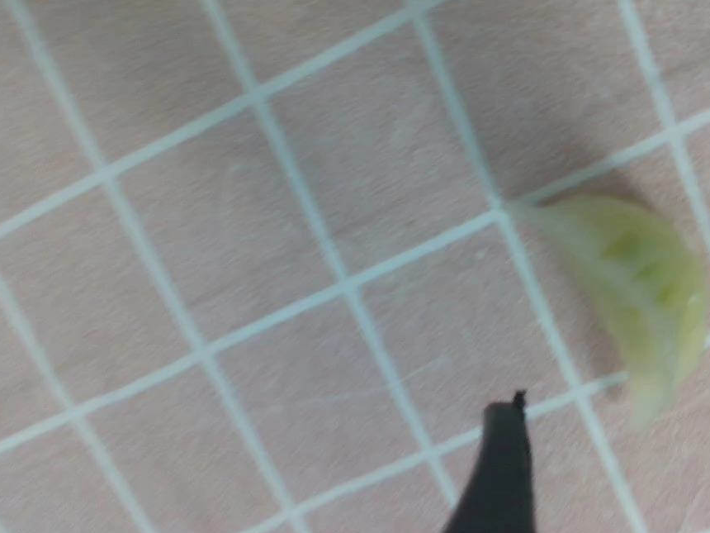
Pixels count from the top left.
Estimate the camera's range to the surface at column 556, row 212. 16.1 cm.
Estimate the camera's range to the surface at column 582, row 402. 17.6 cm.
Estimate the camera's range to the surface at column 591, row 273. 15.9 cm.
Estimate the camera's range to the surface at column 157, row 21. 17.1 cm.
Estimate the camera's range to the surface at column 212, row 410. 19.3 cm.
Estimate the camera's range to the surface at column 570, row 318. 17.1 cm.
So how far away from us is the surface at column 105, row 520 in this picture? 20.7 cm.
